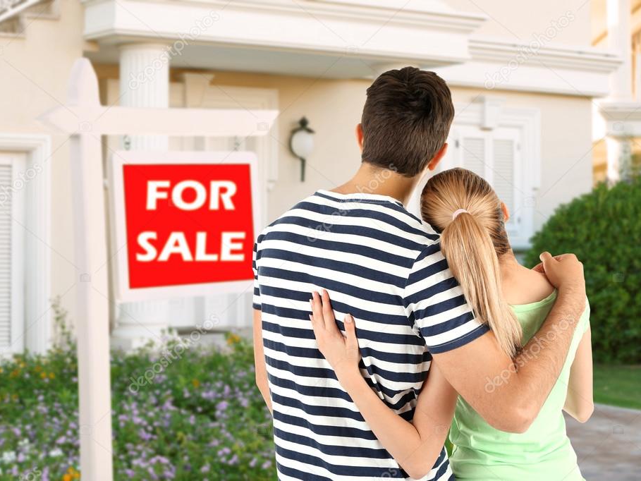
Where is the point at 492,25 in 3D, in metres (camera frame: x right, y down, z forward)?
(2.43, -3.04, 12.58)

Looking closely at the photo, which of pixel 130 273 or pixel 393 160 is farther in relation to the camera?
pixel 130 273

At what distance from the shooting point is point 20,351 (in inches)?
344

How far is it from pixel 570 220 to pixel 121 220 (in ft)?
29.5

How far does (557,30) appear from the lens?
1324cm

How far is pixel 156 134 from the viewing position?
2.31 metres

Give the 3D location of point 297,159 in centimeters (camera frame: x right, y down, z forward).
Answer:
(-28, -100, 1090)

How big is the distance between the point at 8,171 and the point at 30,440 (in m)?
4.15

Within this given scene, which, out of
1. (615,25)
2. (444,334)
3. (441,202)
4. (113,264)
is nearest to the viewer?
(444,334)

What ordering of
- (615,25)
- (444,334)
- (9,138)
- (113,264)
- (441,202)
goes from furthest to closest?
(615,25) > (9,138) > (113,264) > (441,202) > (444,334)

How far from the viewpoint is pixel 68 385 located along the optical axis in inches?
267

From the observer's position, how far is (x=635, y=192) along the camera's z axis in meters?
10.4

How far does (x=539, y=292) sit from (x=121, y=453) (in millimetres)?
3878

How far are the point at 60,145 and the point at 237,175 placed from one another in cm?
702

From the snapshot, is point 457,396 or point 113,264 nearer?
point 457,396

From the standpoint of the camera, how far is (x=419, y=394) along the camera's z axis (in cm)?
169

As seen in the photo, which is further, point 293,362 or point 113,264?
point 113,264

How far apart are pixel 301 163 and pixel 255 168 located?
8.50 meters

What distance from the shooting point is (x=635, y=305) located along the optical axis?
9.77 meters

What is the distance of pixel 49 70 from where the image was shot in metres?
8.75

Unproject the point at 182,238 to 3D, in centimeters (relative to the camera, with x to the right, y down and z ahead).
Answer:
(-35, 0, 229)

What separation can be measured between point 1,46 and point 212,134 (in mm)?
7022

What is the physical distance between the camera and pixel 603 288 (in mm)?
9874
